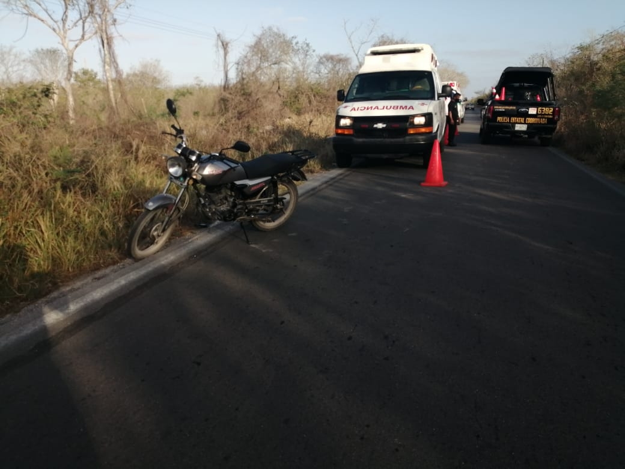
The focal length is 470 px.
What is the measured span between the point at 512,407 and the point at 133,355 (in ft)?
7.77

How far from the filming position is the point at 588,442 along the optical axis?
7.62 ft

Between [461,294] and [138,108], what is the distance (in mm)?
10827

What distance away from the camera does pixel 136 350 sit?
3238 mm

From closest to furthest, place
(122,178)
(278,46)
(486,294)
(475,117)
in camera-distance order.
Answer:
(486,294) → (122,178) → (278,46) → (475,117)

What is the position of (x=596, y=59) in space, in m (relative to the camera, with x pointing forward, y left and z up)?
(20.42, -12.22, 7.54)

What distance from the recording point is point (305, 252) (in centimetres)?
523

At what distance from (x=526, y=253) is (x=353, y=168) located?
6.52 m

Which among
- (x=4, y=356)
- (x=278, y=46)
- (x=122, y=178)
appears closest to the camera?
(x=4, y=356)

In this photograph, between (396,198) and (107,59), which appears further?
(107,59)

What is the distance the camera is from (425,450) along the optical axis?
229 cm

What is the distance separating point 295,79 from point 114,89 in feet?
29.8

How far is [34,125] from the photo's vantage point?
7.16 meters

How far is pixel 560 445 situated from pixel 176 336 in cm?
247

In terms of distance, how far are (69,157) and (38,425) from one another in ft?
15.7

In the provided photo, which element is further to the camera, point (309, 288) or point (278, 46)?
point (278, 46)

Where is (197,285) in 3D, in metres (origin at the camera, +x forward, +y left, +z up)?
(4.37, 1.06, -0.47)

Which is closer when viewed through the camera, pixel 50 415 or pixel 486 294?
pixel 50 415

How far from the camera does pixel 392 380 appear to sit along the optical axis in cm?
284

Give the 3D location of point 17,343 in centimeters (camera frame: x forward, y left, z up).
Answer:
(330, 206, -76)

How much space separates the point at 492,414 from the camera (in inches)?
99.6

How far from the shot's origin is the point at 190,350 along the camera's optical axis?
10.6 ft

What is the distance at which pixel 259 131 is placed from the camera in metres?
12.9
